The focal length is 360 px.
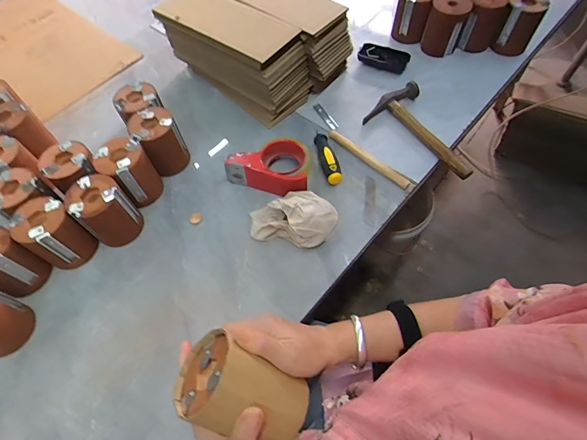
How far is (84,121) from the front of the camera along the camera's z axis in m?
0.788

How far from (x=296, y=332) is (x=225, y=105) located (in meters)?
0.549

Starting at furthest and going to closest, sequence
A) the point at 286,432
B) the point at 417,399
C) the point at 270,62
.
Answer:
the point at 270,62
the point at 286,432
the point at 417,399

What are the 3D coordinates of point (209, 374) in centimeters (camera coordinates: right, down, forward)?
(-8.0, 14.8, 34.5)

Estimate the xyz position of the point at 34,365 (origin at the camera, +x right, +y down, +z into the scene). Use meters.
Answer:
(-0.377, 0.212, 0.525)

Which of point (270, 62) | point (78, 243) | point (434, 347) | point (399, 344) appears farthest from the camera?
point (270, 62)

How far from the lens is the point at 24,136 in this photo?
25.69 inches

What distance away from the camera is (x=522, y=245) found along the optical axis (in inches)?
62.62

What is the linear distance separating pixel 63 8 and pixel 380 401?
4.029 feet

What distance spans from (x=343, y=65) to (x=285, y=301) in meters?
0.562

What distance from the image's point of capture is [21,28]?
3.149ft

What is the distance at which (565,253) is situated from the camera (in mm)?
1502

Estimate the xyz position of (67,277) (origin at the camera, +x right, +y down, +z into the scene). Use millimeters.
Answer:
(-374, 96, 598)

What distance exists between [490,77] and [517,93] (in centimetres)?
102.6

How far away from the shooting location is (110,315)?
1.822 ft

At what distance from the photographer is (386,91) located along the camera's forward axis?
80.5 centimetres

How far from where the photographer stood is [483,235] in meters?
1.660

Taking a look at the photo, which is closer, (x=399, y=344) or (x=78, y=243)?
(x=399, y=344)

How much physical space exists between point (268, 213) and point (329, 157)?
157mm

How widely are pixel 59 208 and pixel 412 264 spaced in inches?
46.74

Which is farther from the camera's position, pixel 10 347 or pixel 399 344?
pixel 10 347

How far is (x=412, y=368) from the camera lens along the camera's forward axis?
0.321m

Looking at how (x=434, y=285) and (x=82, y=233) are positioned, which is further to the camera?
(x=434, y=285)
